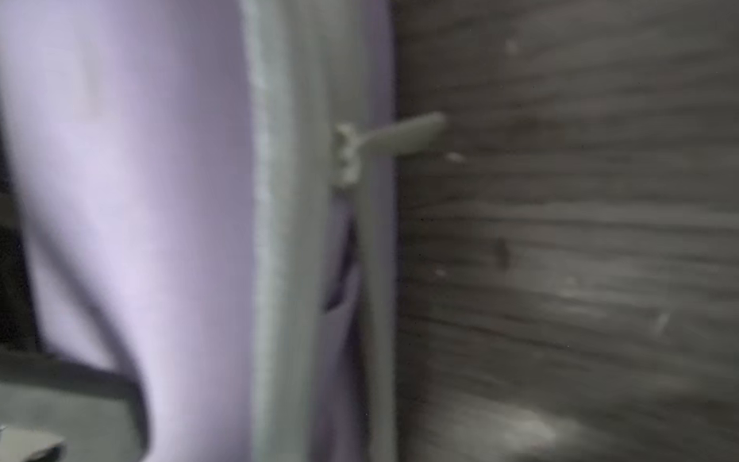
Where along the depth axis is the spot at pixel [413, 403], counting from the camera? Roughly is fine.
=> 11 cm
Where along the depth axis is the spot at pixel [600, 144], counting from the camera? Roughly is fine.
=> 8 cm
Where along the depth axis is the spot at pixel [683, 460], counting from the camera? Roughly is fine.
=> 8 cm
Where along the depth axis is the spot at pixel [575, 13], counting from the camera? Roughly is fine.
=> 7 cm
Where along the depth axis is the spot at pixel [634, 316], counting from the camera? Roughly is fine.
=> 8 cm
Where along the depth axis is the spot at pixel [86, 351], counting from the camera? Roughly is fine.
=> 9 cm
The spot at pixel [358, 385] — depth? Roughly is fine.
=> 9 cm
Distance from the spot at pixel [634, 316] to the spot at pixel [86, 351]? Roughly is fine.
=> 9 cm
